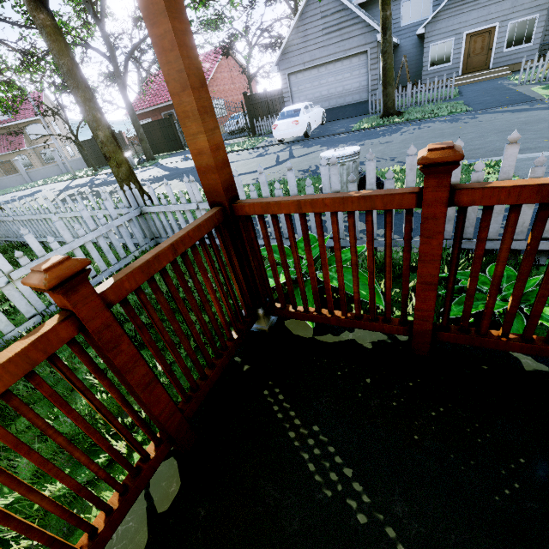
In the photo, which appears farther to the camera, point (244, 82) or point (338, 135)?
point (244, 82)

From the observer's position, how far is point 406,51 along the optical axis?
67.8 feet

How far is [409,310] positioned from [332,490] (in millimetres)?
1689

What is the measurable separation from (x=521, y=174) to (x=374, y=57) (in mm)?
15281

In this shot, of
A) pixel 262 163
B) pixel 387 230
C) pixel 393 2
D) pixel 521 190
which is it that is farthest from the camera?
pixel 393 2

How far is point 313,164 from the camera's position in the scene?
880 centimetres

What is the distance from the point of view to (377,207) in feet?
3.94

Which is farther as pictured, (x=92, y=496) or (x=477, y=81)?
(x=477, y=81)

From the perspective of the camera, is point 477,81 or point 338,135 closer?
point 338,135

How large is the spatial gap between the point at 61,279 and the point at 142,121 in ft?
115

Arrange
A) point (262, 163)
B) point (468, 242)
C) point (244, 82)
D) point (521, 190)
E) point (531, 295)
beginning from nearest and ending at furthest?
1. point (521, 190)
2. point (531, 295)
3. point (468, 242)
4. point (262, 163)
5. point (244, 82)

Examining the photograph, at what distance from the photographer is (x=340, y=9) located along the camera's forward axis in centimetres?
1497

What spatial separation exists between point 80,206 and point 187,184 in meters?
1.49

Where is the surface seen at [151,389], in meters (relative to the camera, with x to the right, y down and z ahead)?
(-0.52, 0.48, 1.16)

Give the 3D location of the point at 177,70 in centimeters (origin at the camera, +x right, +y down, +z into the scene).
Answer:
(-42, -89, 120)

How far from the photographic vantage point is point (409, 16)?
19.6 meters

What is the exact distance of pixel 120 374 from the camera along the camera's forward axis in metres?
1.06

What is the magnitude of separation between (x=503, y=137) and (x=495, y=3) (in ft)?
55.0

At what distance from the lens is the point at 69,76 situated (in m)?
6.61

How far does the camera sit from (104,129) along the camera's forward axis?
7.33 meters

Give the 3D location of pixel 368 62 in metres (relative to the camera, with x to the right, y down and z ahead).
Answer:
(5.38, -12.16, 15.72)

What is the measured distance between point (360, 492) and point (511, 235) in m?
1.18

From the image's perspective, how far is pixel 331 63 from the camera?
16.6 m
